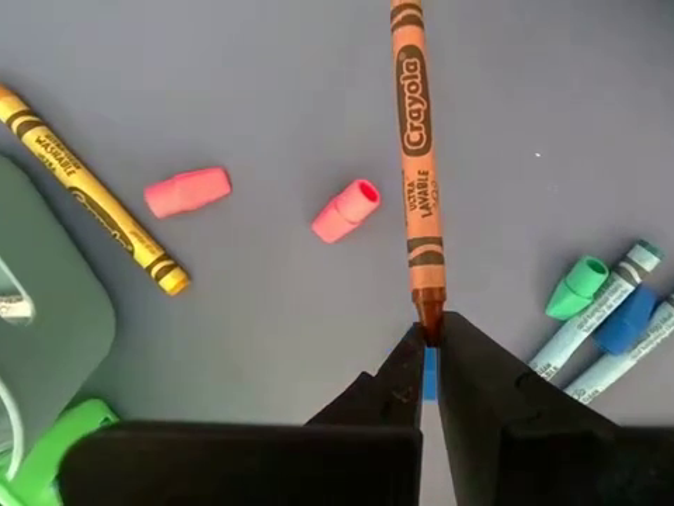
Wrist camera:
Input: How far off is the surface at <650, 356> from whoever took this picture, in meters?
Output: About 0.152m.
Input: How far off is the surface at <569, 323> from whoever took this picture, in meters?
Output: About 0.146m.
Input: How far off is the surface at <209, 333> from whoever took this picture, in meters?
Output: About 0.172m.
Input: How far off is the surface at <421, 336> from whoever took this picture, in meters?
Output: About 0.091m.
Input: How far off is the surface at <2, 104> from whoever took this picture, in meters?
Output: About 0.148m.
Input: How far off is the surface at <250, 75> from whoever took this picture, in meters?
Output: About 0.141m.
